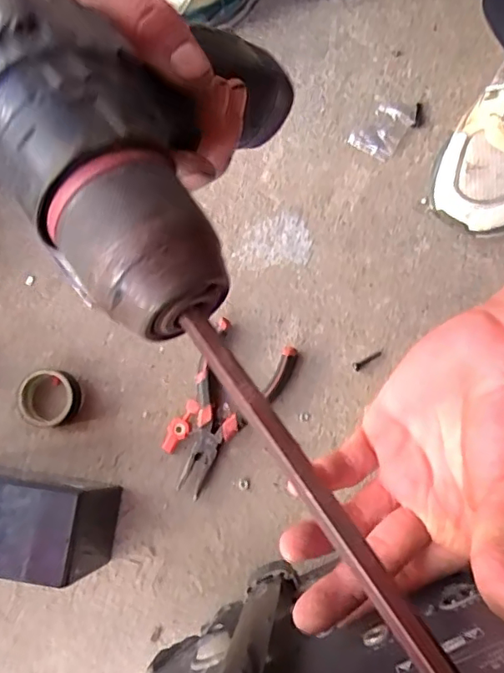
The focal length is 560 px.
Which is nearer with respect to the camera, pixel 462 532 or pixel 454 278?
pixel 462 532

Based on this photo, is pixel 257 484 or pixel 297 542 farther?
pixel 257 484

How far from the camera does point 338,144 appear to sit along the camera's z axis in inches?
20.12

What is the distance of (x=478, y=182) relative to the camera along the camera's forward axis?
1.442ft

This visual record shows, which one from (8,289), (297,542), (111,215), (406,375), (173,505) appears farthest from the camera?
(8,289)

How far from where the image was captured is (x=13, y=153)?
0.146 m

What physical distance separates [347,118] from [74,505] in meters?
0.402

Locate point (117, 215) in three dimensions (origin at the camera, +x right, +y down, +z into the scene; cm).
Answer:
(-3.3, -3.0, 13.7)

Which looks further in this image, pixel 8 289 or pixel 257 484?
pixel 8 289

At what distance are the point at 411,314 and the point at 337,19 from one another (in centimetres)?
29.3

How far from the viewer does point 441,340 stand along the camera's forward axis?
0.847 ft

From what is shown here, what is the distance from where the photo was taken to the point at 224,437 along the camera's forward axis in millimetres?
464

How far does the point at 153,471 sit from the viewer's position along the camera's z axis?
0.475 meters

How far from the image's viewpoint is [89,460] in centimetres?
47.9

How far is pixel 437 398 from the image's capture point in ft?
0.846

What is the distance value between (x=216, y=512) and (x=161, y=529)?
0.155 ft

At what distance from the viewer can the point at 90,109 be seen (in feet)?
0.475

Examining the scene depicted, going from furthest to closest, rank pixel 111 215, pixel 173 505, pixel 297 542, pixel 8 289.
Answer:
pixel 8 289 > pixel 173 505 > pixel 297 542 > pixel 111 215

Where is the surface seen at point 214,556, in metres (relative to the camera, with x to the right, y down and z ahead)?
(-0.031, 0.179, 0.456)

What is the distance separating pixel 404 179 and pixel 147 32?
0.347m

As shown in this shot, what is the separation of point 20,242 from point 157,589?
0.331m

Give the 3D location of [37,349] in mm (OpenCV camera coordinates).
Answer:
(-194, 12, 503)

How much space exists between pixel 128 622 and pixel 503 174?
466mm
